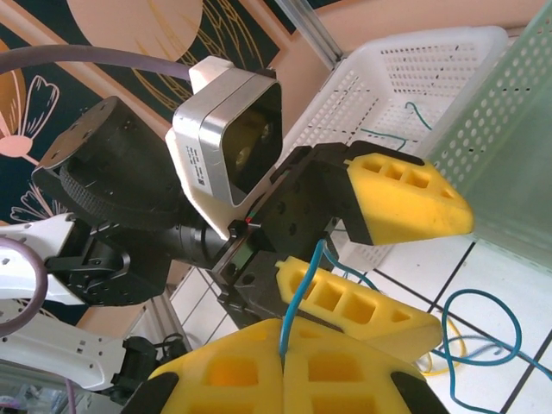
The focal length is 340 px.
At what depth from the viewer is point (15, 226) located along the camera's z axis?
0.287 m

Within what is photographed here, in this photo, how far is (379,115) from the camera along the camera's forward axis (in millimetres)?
601

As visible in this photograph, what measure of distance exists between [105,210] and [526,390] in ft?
1.164

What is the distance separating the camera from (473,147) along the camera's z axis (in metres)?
0.399

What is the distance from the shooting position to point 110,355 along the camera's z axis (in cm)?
47.3

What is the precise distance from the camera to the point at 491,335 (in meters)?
0.323

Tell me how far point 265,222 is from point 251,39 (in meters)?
0.740

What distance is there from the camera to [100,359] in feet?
1.508

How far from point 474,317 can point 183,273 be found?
2.146 ft

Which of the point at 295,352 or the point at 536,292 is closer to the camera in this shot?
the point at 295,352

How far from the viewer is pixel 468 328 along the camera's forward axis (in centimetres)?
33.8

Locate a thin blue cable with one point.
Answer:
(302,289)

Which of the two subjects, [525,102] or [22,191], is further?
[22,191]

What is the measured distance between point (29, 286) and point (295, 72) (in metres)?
0.760

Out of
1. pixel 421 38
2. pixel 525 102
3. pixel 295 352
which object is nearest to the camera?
pixel 295 352

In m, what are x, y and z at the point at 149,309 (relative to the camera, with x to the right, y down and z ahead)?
(-0.301, 0.236, 0.811)

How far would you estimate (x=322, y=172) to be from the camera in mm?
190

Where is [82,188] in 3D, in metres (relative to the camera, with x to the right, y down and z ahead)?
(-0.100, -0.011, 0.175)
